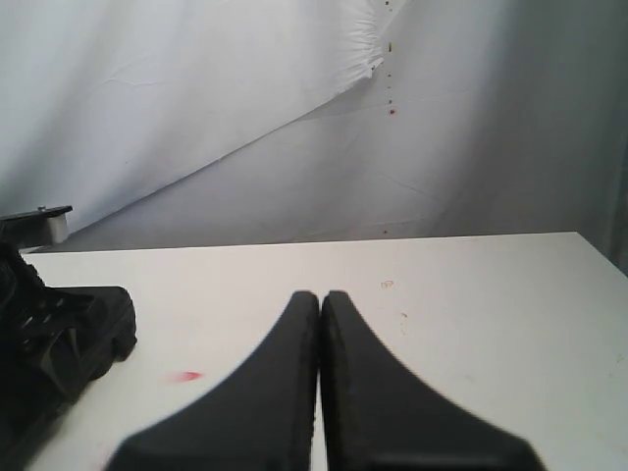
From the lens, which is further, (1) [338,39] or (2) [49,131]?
(2) [49,131]

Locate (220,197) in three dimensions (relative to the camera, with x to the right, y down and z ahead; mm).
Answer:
(-192, -38, 1002)

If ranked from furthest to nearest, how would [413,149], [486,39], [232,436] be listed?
[413,149] → [486,39] → [232,436]

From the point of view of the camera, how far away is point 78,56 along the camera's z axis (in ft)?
2.945

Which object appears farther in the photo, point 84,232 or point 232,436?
point 84,232

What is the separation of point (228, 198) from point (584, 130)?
700 mm

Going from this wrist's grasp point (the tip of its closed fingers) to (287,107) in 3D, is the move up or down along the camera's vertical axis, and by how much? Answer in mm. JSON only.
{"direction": "up", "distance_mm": 241}

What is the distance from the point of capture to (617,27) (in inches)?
33.12

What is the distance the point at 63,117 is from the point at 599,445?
975 millimetres

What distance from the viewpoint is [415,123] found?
92.6 centimetres

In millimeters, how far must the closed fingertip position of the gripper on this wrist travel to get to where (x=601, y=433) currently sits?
358

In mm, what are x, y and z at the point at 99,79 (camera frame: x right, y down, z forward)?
(-399, -254, 912)

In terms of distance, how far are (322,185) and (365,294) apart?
437 mm

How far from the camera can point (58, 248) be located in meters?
1.065

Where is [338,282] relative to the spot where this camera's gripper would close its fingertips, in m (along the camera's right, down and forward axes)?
(0.030, 0.050, 0.488)

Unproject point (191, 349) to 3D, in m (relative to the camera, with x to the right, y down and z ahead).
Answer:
(-0.124, 0.137, 0.498)

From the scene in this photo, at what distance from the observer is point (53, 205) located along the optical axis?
1027mm

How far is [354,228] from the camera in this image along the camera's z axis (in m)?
1.017

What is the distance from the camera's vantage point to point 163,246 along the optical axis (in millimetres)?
1061

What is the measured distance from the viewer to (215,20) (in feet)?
2.852

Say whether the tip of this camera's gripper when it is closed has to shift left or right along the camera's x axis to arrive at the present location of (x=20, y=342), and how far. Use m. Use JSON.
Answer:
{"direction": "left", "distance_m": 0.228}

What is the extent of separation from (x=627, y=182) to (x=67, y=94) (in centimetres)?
107.8

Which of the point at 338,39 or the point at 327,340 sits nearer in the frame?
the point at 327,340

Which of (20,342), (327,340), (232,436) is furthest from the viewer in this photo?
(20,342)

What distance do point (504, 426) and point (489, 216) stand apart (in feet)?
2.181

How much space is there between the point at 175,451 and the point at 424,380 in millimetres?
417

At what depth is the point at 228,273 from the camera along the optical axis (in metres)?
0.650
